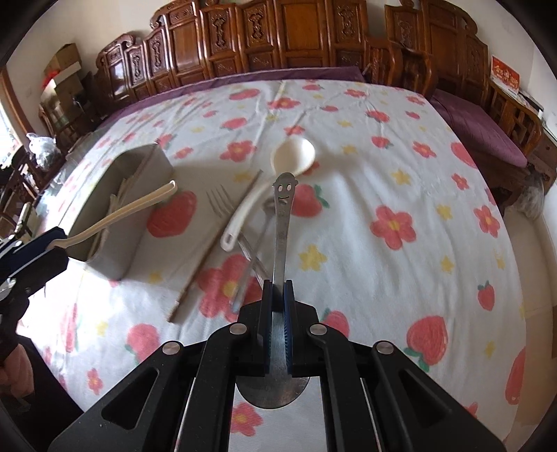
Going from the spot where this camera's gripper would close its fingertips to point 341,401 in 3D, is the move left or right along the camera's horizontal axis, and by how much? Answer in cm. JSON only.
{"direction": "right", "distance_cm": 1.7}

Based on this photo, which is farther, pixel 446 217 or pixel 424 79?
pixel 424 79

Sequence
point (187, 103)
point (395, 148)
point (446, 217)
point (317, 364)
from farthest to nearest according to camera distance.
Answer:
1. point (187, 103)
2. point (395, 148)
3. point (446, 217)
4. point (317, 364)

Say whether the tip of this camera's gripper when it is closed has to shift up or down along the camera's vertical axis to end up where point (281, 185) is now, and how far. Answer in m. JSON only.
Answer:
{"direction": "up", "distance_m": 0.075}

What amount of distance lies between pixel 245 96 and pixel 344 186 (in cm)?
37.1

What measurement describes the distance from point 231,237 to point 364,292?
0.141m

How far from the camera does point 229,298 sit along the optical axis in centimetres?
19.0

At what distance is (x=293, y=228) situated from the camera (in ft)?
0.728

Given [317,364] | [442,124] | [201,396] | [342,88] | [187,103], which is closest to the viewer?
[201,396]

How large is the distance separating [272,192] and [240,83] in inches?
18.85

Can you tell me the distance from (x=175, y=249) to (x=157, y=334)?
9.8 centimetres

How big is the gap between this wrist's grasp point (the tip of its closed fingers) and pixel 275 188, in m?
0.080

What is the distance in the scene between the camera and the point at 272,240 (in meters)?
0.217

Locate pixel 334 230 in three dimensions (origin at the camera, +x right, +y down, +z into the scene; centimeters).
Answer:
(5.8, -0.4, 21.4)

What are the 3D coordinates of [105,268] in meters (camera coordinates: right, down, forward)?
(-0.200, 0.039, 0.188)

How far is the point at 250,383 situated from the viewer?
87 mm

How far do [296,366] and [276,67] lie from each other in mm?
1283

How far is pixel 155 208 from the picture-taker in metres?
0.268

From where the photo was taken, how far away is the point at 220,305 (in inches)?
7.36

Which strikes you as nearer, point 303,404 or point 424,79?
point 303,404

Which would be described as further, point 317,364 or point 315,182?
point 315,182

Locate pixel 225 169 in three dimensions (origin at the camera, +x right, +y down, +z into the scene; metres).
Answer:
(-0.074, -0.092, 0.288)

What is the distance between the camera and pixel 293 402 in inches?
5.27

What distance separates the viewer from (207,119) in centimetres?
39.7

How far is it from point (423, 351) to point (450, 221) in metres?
0.159

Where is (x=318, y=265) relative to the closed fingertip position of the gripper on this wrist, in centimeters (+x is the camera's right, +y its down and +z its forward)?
(3.8, -0.8, 6.8)

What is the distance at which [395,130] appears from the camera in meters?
0.304
